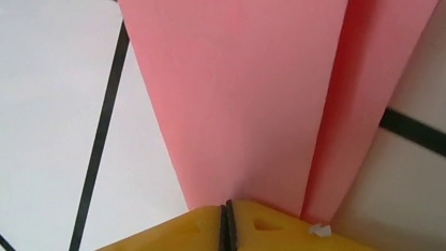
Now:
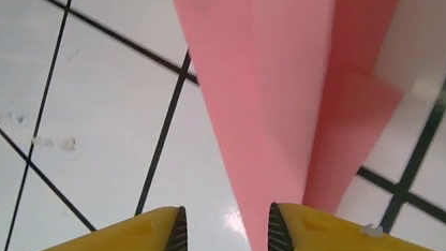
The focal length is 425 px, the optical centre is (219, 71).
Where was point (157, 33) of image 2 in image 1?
out of view
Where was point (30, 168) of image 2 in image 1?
out of view
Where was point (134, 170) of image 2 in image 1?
[64, 164]
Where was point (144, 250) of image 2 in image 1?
on the gripper
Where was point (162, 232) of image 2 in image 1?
on the gripper
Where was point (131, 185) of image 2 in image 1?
[61, 188]
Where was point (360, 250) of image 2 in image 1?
on the gripper
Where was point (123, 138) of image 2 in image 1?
[43, 115]
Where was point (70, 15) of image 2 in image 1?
out of view
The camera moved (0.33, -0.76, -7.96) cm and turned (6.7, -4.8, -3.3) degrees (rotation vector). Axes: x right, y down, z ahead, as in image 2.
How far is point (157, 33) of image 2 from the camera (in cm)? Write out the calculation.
In image 1: out of view, so can't triangulate
Depth by eye ≈ 20.0 cm
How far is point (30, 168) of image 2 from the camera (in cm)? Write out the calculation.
In image 1: out of view, so can't triangulate
Depth by eye ≈ 26.4 cm
